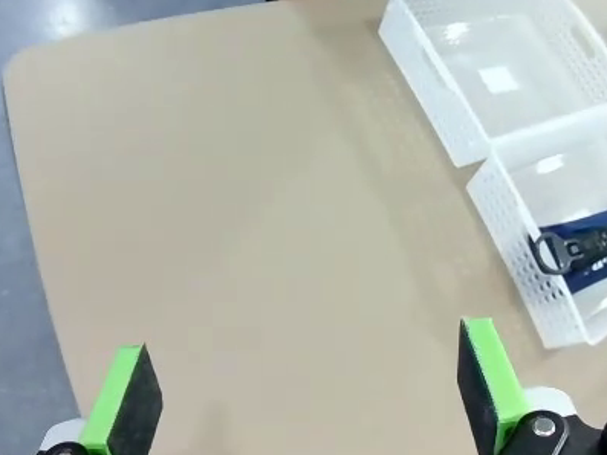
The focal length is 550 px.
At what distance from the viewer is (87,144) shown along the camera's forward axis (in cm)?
48.4

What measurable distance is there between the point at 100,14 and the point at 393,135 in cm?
143.4

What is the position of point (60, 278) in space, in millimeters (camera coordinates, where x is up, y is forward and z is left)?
(-45, 434, 203)

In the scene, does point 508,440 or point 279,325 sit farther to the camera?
point 279,325

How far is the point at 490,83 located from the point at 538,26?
6.13 inches

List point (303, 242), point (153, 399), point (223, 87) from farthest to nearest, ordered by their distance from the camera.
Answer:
point (223, 87) → point (303, 242) → point (153, 399)

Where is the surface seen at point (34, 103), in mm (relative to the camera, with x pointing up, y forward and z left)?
(119, 484, 260)

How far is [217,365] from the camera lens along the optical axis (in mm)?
442

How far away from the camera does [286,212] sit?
51.2 centimetres

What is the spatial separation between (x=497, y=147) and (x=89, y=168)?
1.264ft

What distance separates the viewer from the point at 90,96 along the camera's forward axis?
0.50m

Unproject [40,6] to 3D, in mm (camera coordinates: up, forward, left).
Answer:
(727, 1592, 868)

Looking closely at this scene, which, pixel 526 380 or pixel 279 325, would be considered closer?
pixel 279 325

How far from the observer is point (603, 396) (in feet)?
1.72

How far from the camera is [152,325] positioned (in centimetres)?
44.1

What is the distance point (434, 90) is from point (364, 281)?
0.22 m

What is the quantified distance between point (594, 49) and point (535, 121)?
5.62 inches

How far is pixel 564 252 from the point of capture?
1.569 feet

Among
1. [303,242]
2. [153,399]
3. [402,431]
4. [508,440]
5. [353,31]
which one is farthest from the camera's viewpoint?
[353,31]

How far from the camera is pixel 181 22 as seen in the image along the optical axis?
1.847ft

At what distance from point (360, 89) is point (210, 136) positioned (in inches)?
7.02

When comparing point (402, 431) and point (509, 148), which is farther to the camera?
point (509, 148)

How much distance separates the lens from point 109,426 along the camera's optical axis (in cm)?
11.6
